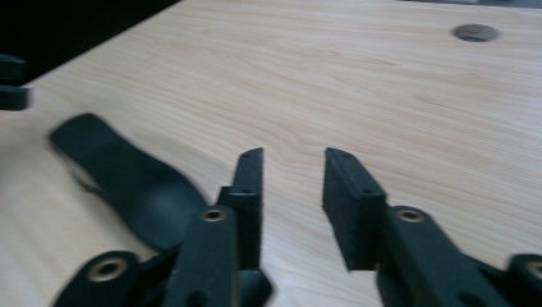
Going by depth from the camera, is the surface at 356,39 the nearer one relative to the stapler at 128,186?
nope

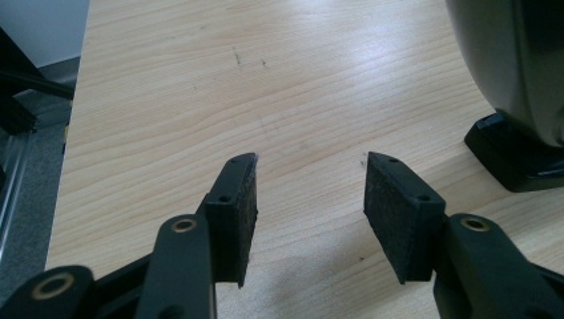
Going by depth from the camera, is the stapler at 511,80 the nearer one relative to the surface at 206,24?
yep

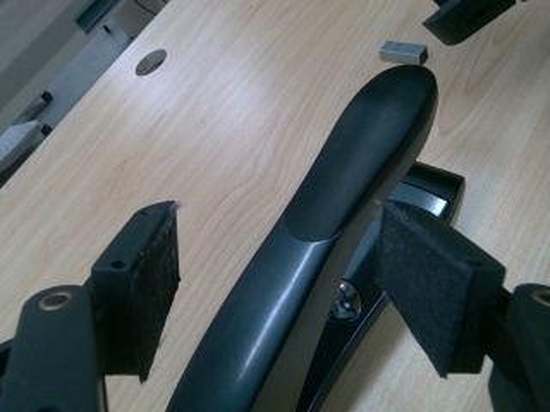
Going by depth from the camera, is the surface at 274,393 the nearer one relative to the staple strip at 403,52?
yep

